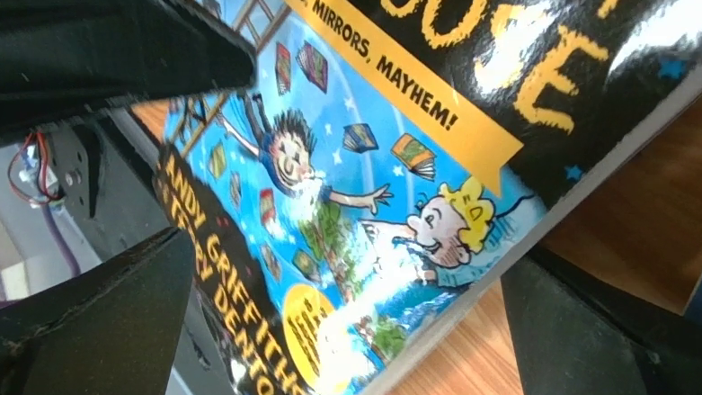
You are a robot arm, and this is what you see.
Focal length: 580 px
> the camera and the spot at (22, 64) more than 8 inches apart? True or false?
false
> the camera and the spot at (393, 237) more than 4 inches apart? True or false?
true
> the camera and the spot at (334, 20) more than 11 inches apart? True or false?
false
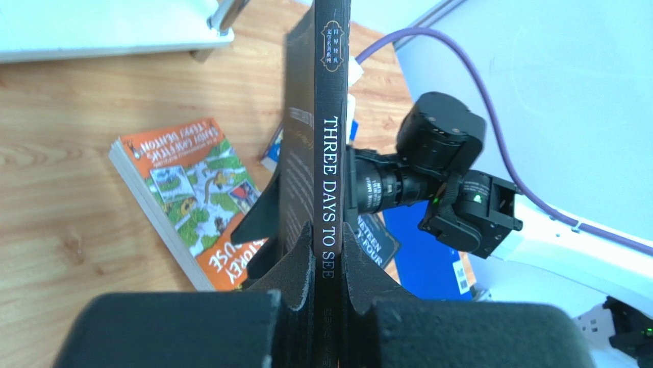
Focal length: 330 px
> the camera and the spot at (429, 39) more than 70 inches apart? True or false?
false
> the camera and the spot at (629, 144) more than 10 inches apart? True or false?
true
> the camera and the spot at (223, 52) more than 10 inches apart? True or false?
true
